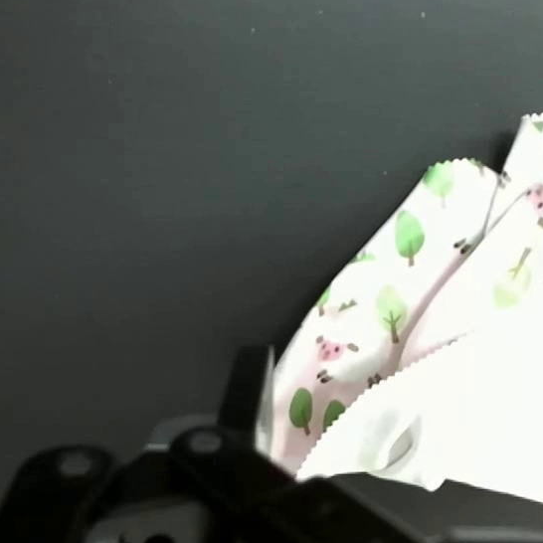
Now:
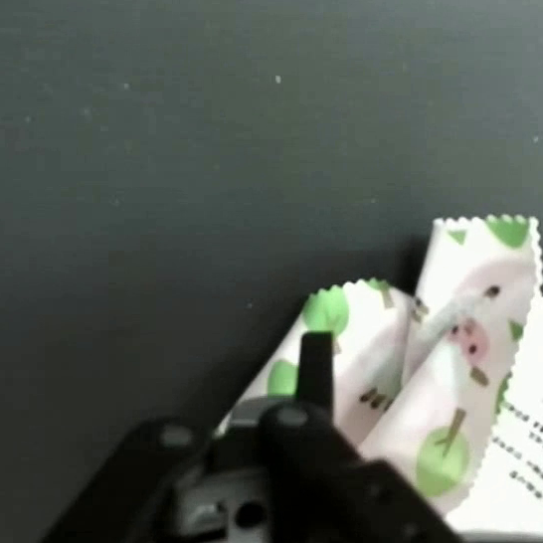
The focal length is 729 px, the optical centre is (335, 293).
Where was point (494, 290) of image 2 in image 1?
out of view
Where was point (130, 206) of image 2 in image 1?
[313, 94]
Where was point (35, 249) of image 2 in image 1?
[245, 119]
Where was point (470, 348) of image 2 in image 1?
[539, 204]
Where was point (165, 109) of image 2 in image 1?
[345, 28]
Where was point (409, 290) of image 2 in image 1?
[497, 167]
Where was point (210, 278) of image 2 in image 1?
[360, 150]
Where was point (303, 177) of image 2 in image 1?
[433, 83]
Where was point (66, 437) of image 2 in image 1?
[247, 255]
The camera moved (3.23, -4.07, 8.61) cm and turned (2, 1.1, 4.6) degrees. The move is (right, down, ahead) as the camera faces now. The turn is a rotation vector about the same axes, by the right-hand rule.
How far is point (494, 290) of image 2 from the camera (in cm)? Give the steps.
Match in image 1: out of view, so can't triangulate
Depth by eye ≈ 16.6 cm
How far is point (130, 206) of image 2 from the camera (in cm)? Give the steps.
Match in image 1: (313, 94)
Lens distortion: small
Corrected for the turn = (313, 94) rotated by (-2, -1.1, -4.6) degrees = (284, 124)
Shift in x = 284 − 130 = 154 px
Pixels from centre = 284 − 335 = -51 px
Depth = (focal length × move right − pixels from centre × move ahead) / shift = (729 × 3.23 − (-51) × 8.61) / 154 = (2354.67 − (-439.11)) / 154 = 2793.78 / 154 = 18.1 cm
